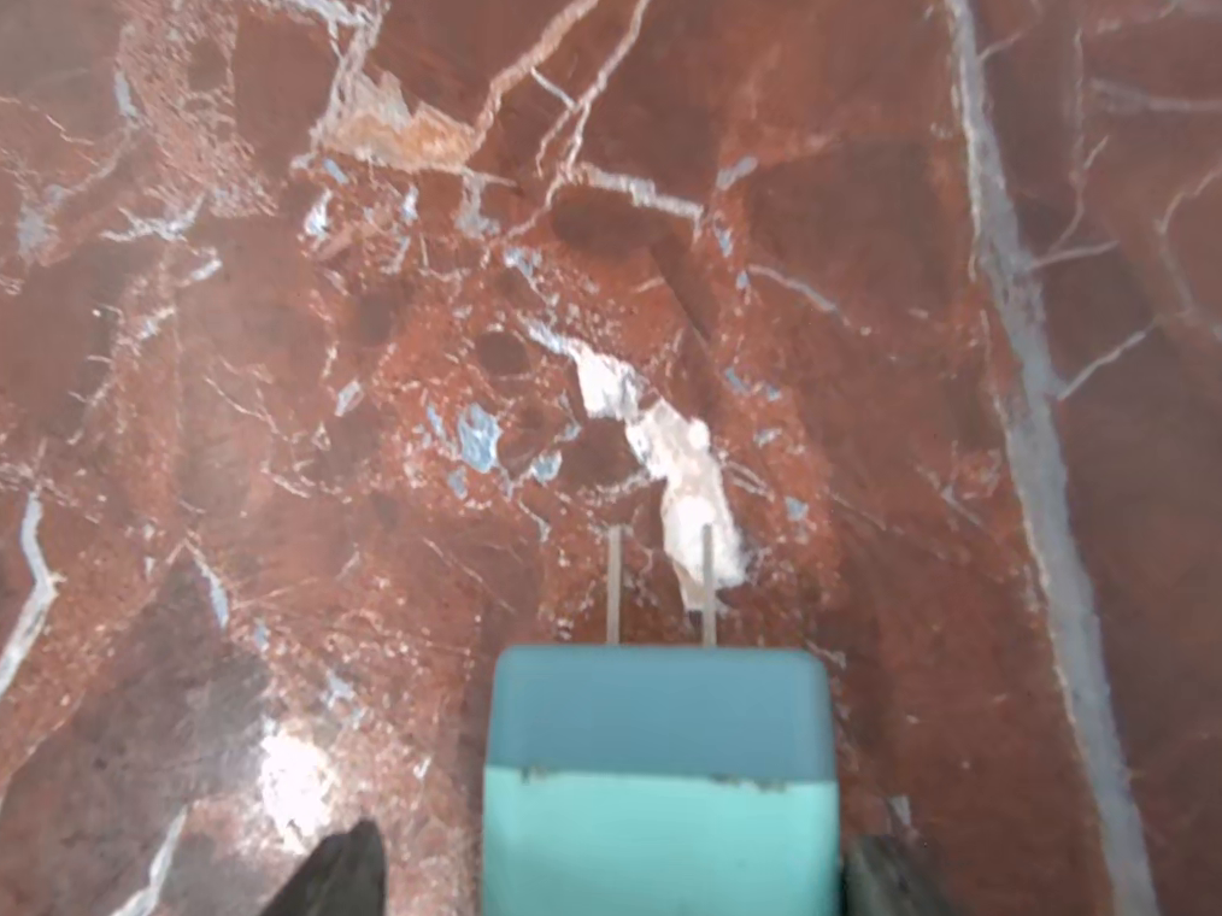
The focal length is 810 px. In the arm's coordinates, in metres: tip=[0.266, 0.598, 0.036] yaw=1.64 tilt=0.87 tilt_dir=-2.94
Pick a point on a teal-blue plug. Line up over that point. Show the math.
Teal-blue plug: at (657, 878)
Where the gripper would land: (608, 870)
Gap right in the image: about 0.006 m
Gap up in the image: about 0.001 m
Image right, in the arm's axes = (cos(yaw), sin(yaw)) = (cos(1.64), sin(1.64)) = (-0.069, 0.998)
Image up, in the arm's axes = (-sin(yaw), cos(yaw)) = (-0.998, -0.069)
Move = gap right * image right + gap up * image up = 0.006 * (-0.069, 0.998) + 0.001 * (-0.998, -0.069) = (-0.001, 0.006) m
Goal = tip + move = (0.266, 0.598) + (-0.001, 0.006) = (0.265, 0.604) m
Length of the move = sqrt((-0.001)^2 + 0.006^2) = 0.006 m
Lined up already (within 0.02 m)? 0.006 < 0.02, so yes
